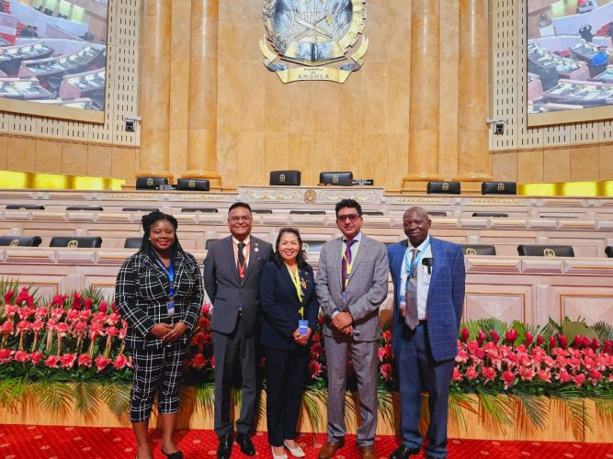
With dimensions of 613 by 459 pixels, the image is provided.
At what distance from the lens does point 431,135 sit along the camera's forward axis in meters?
12.1

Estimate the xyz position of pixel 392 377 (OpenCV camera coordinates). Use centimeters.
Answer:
(62, 106, 312)

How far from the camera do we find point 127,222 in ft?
20.7

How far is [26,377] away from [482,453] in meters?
3.16

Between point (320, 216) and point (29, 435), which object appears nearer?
point (29, 435)

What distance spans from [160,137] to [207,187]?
3337 millimetres

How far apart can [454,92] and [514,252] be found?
7.68m

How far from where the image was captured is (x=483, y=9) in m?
12.2

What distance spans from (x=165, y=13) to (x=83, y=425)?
12.3 m

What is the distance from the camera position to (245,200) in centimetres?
939

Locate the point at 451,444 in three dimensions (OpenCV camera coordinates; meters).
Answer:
(0.96, 1.43, 2.88)

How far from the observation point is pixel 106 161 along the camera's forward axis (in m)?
13.2

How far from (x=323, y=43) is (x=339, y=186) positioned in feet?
18.0

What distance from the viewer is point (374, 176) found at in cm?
1284

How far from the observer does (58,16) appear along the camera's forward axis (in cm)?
1240

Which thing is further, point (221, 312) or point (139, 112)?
point (139, 112)

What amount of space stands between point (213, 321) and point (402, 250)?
127 centimetres

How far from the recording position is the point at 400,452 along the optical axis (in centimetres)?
259

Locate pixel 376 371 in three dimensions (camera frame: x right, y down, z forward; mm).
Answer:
(436, 886, 2715)

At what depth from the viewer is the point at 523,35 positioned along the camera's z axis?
12.7m

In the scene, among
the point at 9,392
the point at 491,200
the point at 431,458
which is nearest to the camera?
the point at 431,458

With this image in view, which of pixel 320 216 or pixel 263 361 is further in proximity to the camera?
pixel 320 216

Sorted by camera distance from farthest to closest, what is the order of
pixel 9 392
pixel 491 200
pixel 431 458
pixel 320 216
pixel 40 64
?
pixel 40 64 → pixel 491 200 → pixel 320 216 → pixel 9 392 → pixel 431 458
